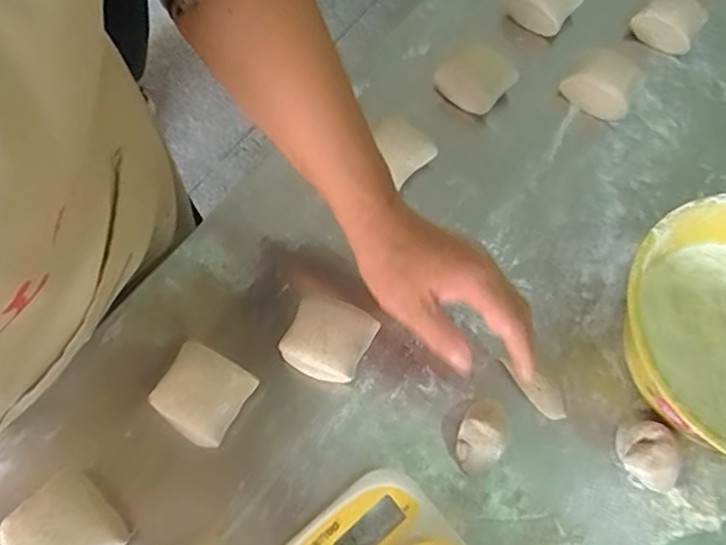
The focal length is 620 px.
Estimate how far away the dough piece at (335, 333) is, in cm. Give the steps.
Edges: (346, 301), (308, 376)
Physical size ~ 6.7 cm
Size in the image = sqrt((346 - 308)**2 + (376 - 301)**2) = 84 px
Depth = focal length * physical size / size in the image = 620 * 6.7 / 84 = 49.5 cm
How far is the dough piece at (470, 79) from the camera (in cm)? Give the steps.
Edges: (497, 50), (450, 103)
Physical size ~ 7.1 cm
Size in the image = sqrt((497 - 450)**2 + (103 - 50)**2) = 71 px
Depth = focal length * physical size / size in the image = 620 * 7.1 / 71 = 62.0 cm
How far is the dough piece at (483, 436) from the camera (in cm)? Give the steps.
Edges: (479, 398), (479, 472)
Physical size ~ 5.6 cm
Size in the image = 472 - 398 = 74 px
Depth = focal length * physical size / size in the image = 620 * 5.6 / 74 = 46.9 cm
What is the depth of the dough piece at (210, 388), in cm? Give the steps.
Edges: (225, 356), (176, 430)
Physical size ~ 6.9 cm
Size in the image = sqrt((225 - 176)**2 + (430 - 356)**2) = 89 px
Depth = focal length * physical size / size in the image = 620 * 6.9 / 89 = 48.1 cm
